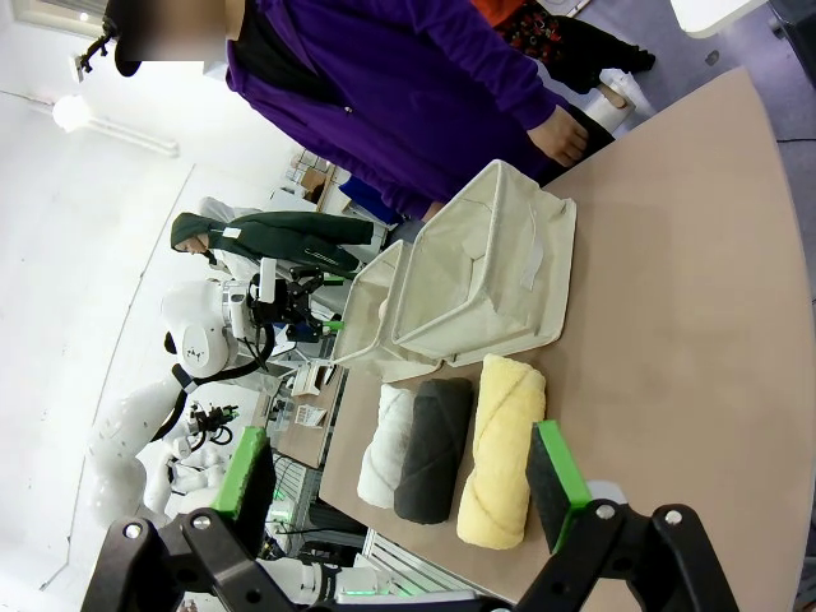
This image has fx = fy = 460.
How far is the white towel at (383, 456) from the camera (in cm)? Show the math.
Actual size ≈ 20.7 cm
Opposite edges: (373, 504), (399, 388)
Size in the image = √((399 - 373)² + (504 - 388)²) = 119 px
Depth = focal length · actual size / size in the image = 460 · 20.7 / 119 = 80.0 cm
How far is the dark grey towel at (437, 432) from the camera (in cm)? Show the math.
Actual size ≈ 20.9 cm
Opposite edges: (418, 521), (449, 380)
Size in the image = √((449 - 418)² + (521 - 380)²) = 144 px
Depth = focal length · actual size / size in the image = 460 · 20.9 / 144 = 66.8 cm
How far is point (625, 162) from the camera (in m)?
0.545
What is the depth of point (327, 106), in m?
0.711
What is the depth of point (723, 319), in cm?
35.2
